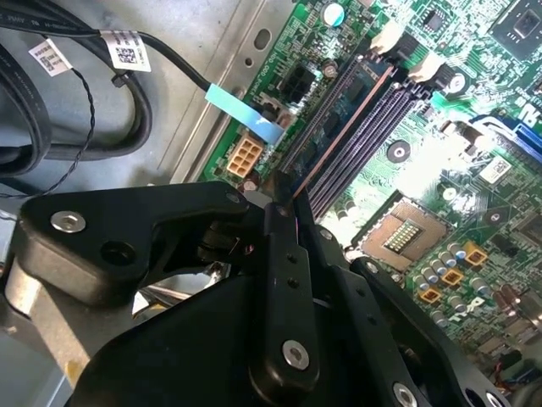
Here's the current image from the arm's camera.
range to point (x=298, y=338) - 0.067m.
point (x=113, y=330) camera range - 0.064m.
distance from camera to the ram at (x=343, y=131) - 0.149m.
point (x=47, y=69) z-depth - 0.156m.
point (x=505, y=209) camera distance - 0.188m.
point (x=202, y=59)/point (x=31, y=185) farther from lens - Point (x=31, y=185).
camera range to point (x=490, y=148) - 0.170m.
